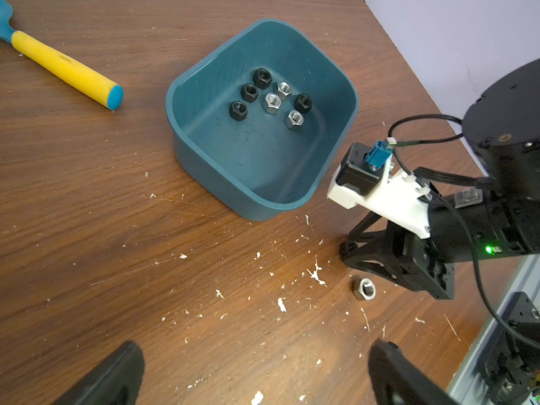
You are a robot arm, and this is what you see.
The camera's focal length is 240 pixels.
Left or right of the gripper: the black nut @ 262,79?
right
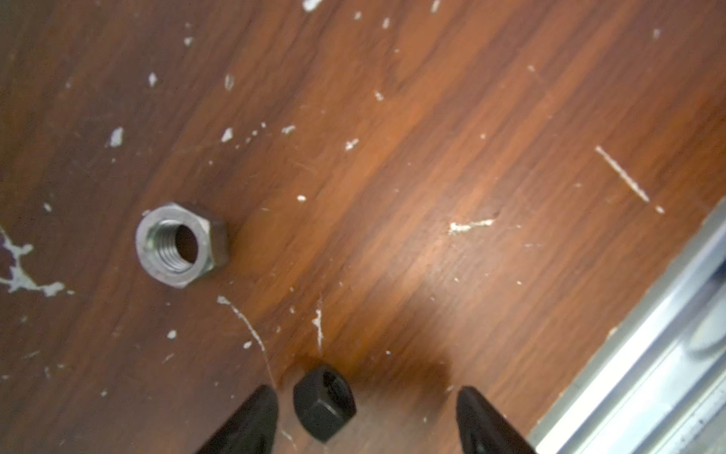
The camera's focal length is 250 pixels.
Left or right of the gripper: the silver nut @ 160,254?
left
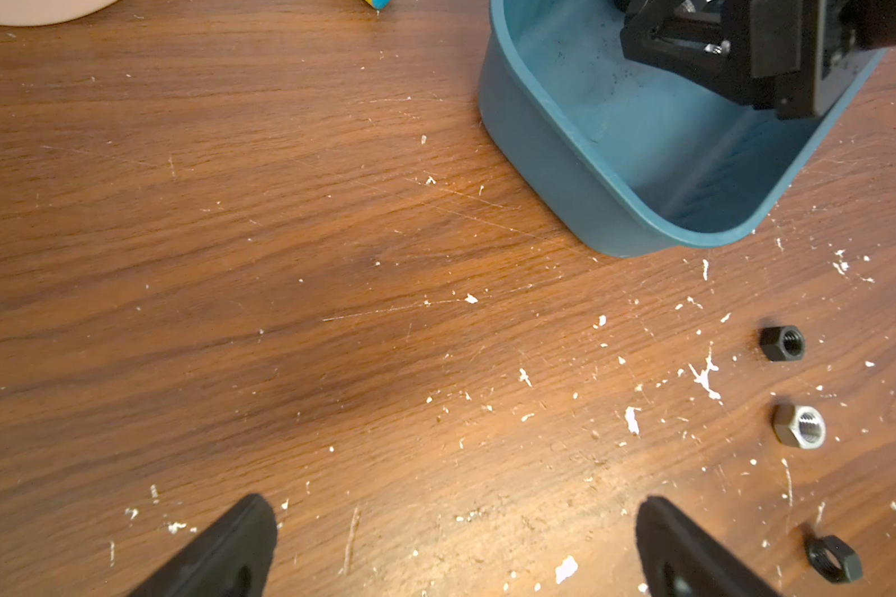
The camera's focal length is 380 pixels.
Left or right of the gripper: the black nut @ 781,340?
right
